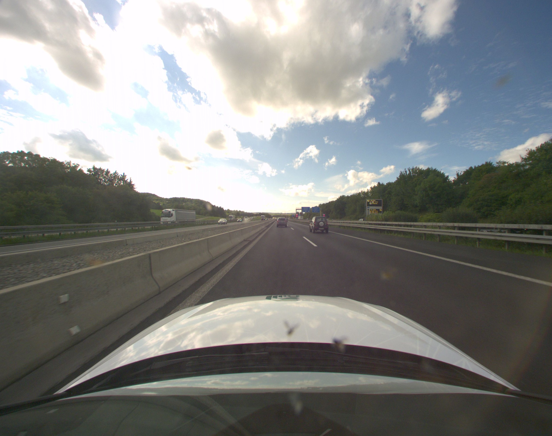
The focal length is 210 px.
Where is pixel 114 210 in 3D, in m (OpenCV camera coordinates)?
(-37.75, -1.36, 47.04)

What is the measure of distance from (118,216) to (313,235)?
49627mm

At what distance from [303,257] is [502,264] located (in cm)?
612

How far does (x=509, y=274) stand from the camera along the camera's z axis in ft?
17.2

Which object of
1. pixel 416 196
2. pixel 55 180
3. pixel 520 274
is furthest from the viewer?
pixel 55 180

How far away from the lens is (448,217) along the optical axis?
13.5 meters

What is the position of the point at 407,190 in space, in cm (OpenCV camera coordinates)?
(3331, -666, 5380)

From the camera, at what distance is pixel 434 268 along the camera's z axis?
6060 millimetres

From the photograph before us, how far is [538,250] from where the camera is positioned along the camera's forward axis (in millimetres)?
8072

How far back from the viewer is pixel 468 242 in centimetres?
1169

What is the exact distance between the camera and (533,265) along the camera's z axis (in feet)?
20.2

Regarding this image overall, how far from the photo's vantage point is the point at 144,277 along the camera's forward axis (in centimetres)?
421

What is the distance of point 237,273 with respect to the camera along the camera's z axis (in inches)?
236

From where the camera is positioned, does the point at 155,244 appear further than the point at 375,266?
Yes

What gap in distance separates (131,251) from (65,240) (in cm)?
1951

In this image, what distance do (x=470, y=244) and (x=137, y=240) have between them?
16124 mm

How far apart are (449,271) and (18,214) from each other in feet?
159

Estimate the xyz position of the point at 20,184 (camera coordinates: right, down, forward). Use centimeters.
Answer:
(-5432, -658, 4324)

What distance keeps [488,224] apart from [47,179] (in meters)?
81.7

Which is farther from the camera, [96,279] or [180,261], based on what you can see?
[180,261]

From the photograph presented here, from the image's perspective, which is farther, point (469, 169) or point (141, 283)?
point (469, 169)

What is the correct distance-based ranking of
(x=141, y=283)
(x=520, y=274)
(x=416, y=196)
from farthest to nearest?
(x=416, y=196) > (x=520, y=274) > (x=141, y=283)

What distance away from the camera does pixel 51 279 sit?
127 inches
